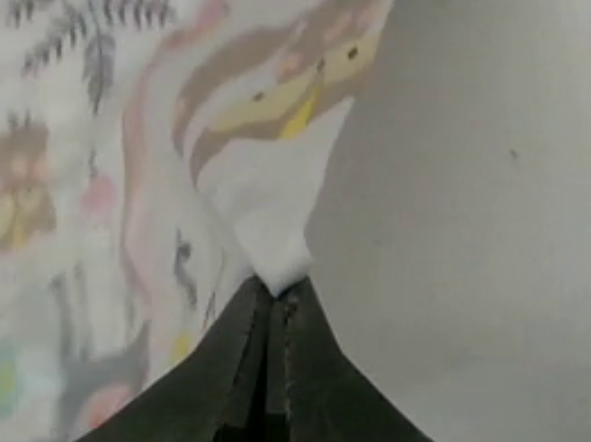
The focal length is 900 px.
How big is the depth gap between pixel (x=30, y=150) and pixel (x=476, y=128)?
0.05 meters.
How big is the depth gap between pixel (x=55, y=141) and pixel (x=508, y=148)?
0.05 meters.
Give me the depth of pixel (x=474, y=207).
It's 0.31 meters away.
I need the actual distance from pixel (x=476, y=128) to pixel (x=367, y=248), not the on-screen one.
I get 0.06 meters.
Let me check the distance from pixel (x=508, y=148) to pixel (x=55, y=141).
Roughly 0.18 meters in a straight line.
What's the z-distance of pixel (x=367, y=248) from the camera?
Close to 0.33 meters.
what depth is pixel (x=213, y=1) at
I'd say 0.31 meters.
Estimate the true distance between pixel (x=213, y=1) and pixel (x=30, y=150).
approx 0.10 meters
